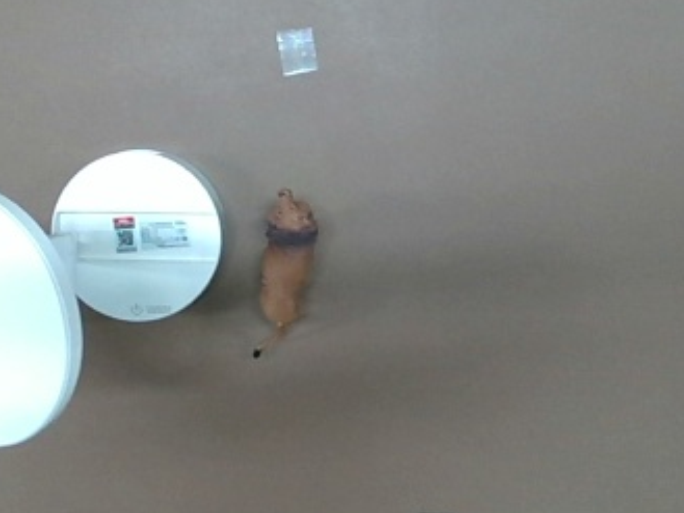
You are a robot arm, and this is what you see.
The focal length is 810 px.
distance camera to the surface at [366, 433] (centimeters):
60.1
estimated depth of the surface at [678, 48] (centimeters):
56.7
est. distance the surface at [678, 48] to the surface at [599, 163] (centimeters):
9.0
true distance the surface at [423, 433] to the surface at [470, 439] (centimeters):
3.5
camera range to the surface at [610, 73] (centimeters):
56.7
